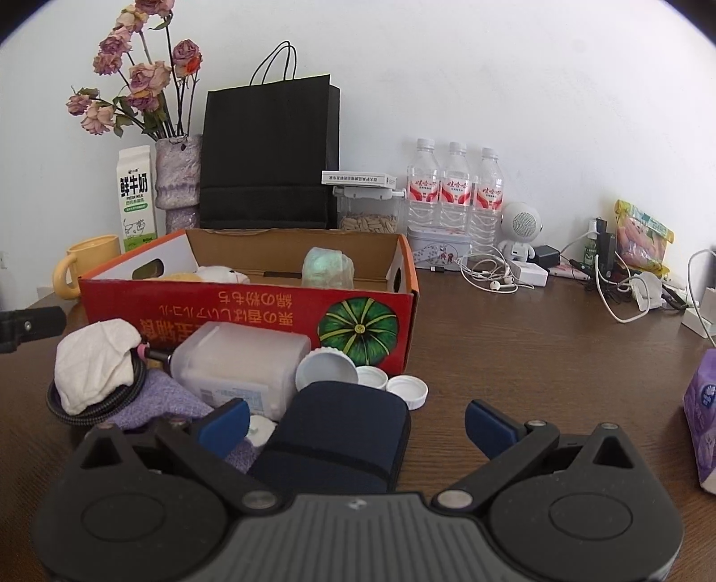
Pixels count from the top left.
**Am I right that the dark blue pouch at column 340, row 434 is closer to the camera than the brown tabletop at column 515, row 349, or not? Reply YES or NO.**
YES

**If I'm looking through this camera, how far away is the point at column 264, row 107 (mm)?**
Close to 483 mm.

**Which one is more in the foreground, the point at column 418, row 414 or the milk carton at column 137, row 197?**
Looks like the point at column 418, row 414.

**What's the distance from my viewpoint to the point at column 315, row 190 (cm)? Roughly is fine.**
It's roughly 53 cm from the lens.

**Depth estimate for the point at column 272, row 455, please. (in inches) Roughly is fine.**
Approximately 6 in.

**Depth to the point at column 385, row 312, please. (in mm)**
Looks like 235 mm.

